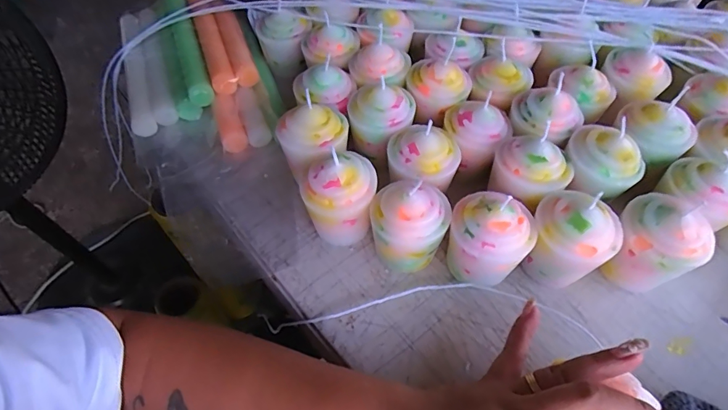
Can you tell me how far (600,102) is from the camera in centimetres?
37.2

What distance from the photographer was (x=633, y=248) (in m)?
0.29

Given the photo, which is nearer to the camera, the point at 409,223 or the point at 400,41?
the point at 409,223

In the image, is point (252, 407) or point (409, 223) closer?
point (252, 407)

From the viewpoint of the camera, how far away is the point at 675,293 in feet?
1.08

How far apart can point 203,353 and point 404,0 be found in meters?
0.36

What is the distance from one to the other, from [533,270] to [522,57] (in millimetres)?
212

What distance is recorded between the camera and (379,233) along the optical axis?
0.980 feet

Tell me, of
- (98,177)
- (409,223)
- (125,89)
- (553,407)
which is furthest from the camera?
(98,177)

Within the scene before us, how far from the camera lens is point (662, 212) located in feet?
0.96

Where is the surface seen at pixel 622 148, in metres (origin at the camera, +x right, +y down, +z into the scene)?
(0.192, -0.042, 0.313)

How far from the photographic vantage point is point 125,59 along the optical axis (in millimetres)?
459

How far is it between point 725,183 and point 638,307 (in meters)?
0.11

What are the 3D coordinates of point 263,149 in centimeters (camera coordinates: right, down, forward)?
(-9.5, -5.2, 40.2)

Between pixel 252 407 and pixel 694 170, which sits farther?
pixel 694 170

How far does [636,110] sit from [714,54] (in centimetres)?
11.7

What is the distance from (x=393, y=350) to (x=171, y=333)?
151 mm

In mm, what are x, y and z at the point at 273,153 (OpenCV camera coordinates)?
(-85, -48, 396)

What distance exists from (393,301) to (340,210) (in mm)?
80

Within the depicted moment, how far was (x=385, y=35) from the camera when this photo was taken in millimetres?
403

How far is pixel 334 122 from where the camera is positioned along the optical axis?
337 millimetres

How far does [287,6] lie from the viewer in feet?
1.38

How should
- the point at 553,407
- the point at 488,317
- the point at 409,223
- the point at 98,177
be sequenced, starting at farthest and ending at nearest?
the point at 98,177 > the point at 488,317 > the point at 409,223 > the point at 553,407
